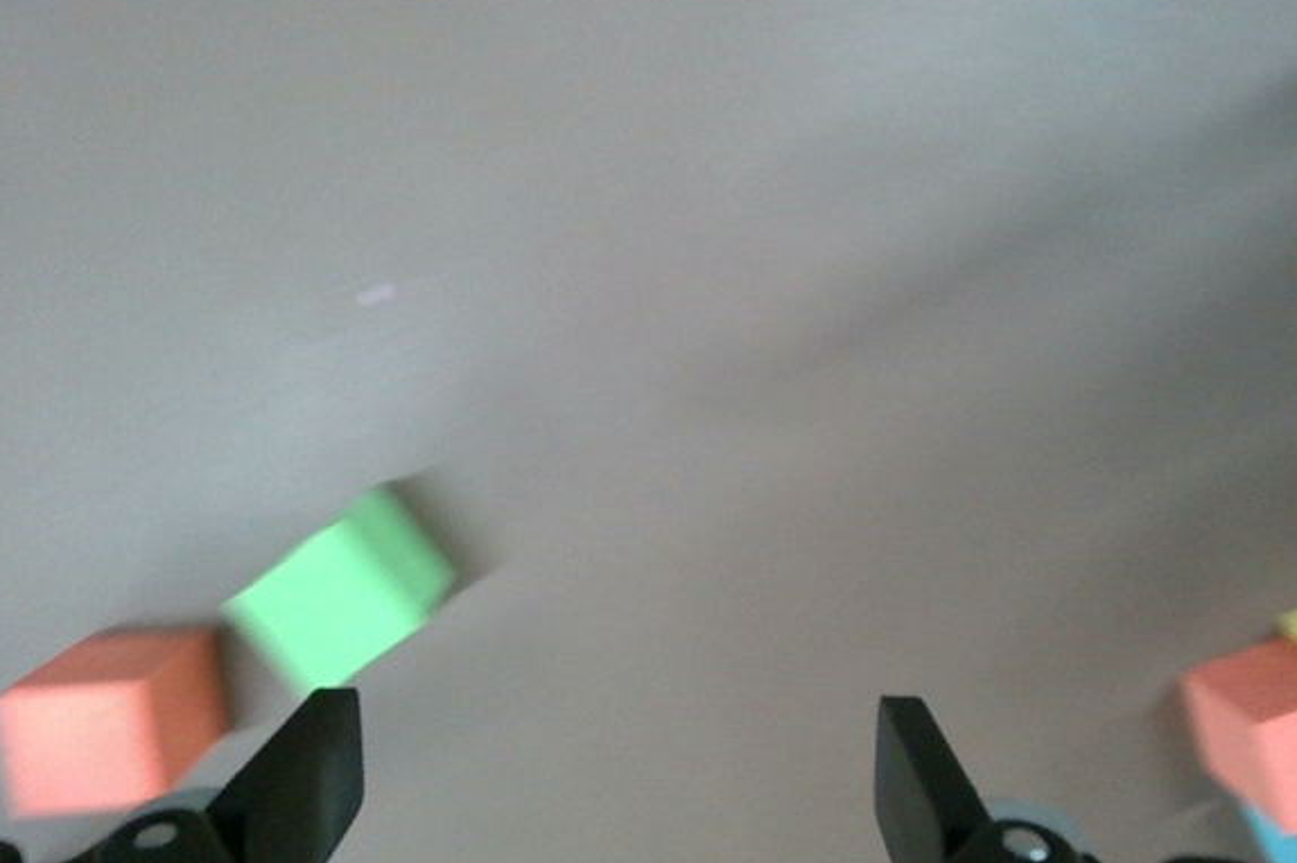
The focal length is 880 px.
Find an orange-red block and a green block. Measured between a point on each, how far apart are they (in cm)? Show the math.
Orange-red block: pixel (114, 717), depth: about 39.1 cm
Green block: pixel (364, 581), depth: about 38.2 cm
Offset across the image: about 13.3 cm
Depth offset = 39.1 - 38.2 = 0.9 cm
Total distance = sqrt(offset across the image^2 + depth offset^2) = sqrt(13.3^2 + 0.9^2) = 13.3 cm
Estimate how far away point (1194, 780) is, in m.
0.474
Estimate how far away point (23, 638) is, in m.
0.445
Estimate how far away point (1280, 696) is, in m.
0.414
